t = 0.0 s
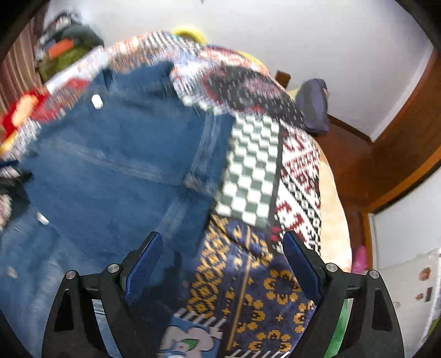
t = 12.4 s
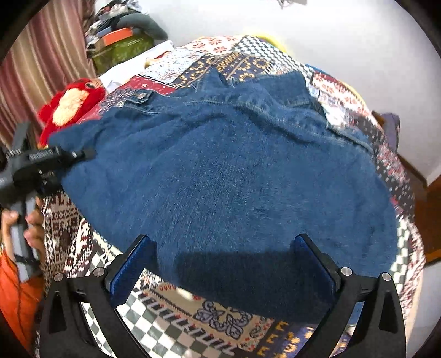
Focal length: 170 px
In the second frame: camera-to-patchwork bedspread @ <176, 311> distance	12.9 cm
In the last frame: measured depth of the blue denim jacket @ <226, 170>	14.8 cm
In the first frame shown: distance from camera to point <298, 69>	104.1 cm
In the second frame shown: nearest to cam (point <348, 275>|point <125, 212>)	point <348, 275>
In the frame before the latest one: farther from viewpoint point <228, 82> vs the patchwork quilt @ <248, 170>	point <228, 82>
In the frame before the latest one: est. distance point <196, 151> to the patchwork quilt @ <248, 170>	7.1 cm
